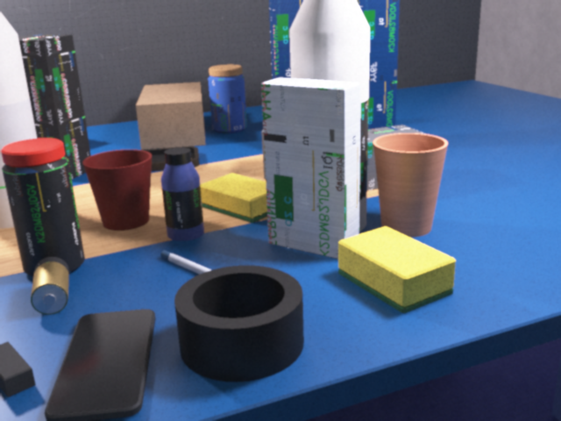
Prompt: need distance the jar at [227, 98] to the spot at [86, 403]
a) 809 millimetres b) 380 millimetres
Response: a

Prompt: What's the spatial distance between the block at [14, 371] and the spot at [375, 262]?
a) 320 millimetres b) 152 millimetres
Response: a

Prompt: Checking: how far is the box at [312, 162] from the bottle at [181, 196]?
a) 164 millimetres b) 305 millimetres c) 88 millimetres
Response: a

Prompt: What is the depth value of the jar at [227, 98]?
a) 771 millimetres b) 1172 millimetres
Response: b

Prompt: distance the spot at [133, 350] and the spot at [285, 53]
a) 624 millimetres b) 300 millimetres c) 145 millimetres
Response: a

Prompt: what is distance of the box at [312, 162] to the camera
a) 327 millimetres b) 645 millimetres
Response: b

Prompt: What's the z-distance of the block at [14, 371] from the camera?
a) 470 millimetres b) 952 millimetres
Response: a

